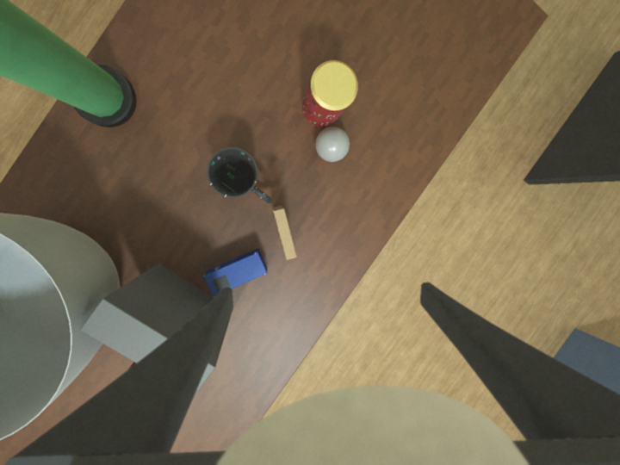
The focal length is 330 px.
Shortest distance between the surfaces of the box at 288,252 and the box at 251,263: 1.6 in
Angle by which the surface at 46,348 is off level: 66 degrees
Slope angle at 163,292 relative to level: 90 degrees
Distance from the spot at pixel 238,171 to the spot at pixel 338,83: 8.6 in
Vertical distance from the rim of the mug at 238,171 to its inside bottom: 3.2 in
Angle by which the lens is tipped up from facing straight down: 10 degrees
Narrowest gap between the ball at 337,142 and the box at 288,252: 4.2 in
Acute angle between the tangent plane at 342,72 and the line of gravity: 90 degrees
